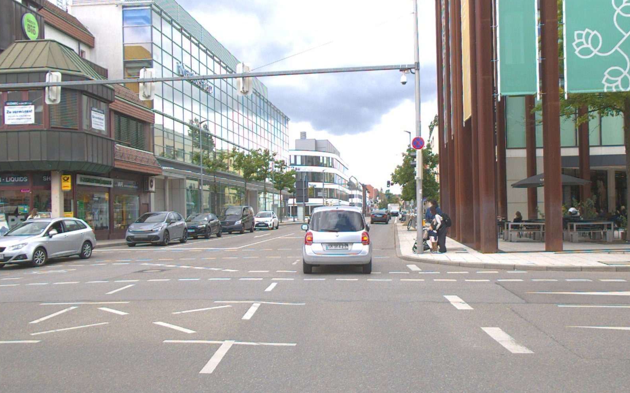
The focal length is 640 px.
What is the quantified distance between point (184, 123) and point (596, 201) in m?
33.9

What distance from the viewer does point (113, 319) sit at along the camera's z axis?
29.8 feet

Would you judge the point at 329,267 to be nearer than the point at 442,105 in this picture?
Yes

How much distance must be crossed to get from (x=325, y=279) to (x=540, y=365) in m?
7.92

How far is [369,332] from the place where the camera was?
25.7ft

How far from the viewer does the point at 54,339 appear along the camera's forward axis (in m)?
7.79

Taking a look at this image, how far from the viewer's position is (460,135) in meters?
25.5

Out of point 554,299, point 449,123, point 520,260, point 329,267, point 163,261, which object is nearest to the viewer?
point 554,299

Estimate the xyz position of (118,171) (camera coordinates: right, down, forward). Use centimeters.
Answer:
(-1100, -133, 3631)

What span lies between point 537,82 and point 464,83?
5.84 m

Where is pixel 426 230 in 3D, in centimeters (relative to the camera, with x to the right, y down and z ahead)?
(373, 109, 2132)

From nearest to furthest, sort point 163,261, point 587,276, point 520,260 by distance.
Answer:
1. point 587,276
2. point 520,260
3. point 163,261

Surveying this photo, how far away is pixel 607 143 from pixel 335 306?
30608mm

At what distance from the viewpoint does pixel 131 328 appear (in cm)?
842

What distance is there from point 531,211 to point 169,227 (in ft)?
62.1

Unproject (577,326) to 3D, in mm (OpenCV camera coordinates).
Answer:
(3373, 1603, 8096)

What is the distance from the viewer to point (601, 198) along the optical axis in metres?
39.3

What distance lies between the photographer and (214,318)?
9.01 meters

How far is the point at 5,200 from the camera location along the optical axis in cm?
3065

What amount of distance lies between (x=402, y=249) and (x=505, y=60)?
7.17 m

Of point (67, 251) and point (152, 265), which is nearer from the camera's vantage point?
point (152, 265)

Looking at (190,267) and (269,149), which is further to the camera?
(269,149)

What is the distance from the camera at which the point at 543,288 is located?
11.9 meters
